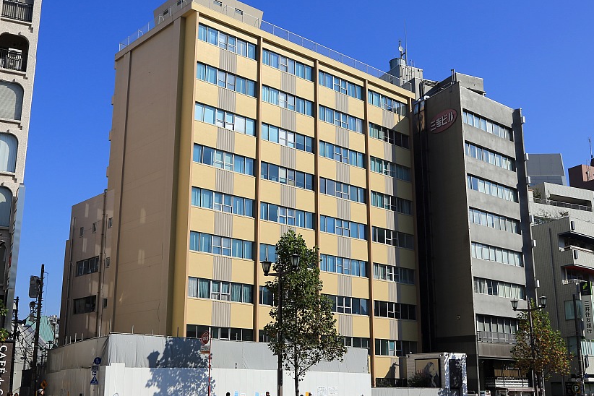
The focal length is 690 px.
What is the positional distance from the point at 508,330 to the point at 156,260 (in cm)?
3025

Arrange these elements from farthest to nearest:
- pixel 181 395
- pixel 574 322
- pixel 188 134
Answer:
pixel 574 322 → pixel 188 134 → pixel 181 395

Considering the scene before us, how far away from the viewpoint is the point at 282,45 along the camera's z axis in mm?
52082

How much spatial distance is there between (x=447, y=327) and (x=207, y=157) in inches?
973

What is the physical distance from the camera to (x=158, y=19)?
51291 mm

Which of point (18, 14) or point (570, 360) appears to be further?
point (570, 360)

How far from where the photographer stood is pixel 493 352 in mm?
54627

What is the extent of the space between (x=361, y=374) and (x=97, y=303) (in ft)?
71.3

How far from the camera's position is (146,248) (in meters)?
46.0

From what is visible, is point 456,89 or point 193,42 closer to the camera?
point 193,42

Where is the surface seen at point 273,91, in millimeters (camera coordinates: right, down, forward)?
(-1733, -7831, 50878)

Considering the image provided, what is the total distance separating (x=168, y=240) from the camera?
143 ft

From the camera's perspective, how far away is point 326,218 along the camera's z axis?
52.0 metres

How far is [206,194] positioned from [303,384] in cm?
1389

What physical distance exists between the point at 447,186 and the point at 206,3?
2489 centimetres

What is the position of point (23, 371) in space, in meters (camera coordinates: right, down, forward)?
(-23.41, 14.87, 59.01)

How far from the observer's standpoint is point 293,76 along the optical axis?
52.5 m

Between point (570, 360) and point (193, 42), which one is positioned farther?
point (570, 360)

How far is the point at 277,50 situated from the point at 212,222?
1507 cm

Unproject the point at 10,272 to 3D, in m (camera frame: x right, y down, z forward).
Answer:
(-17.24, 4.50, 41.40)

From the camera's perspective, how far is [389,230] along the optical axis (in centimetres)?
5662

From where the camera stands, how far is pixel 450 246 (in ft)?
188

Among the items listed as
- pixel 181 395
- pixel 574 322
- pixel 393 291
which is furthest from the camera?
pixel 574 322
